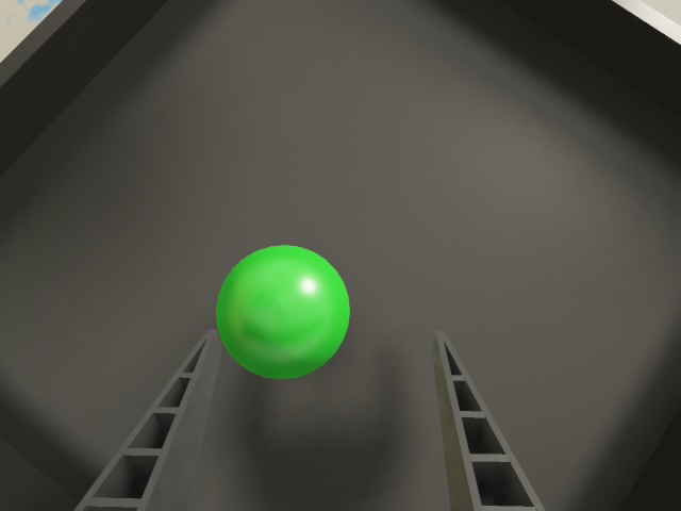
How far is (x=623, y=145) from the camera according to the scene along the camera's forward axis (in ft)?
0.730

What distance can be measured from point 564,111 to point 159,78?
0.628 ft

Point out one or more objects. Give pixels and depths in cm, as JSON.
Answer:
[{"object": "ball", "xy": [282, 312], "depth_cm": 15.5}, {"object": "tray", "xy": [380, 172], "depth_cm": 21.7}]

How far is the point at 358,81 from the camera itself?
8.86 inches

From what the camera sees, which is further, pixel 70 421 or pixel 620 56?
pixel 620 56

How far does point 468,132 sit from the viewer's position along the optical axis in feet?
0.728

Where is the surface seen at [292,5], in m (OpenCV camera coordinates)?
(-0.024, -0.121, 0.232)

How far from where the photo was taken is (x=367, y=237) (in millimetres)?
211

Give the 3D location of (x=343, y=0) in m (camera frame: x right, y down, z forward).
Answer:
(0.001, -0.125, 0.233)

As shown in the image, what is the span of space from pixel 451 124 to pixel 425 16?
57 millimetres

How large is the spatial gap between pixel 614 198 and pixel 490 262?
0.217ft

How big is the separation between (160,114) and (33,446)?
0.150 m

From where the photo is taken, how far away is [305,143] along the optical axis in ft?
0.718

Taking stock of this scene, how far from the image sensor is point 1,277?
0.670ft

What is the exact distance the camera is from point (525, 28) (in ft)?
0.763

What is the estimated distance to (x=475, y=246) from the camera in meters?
0.212
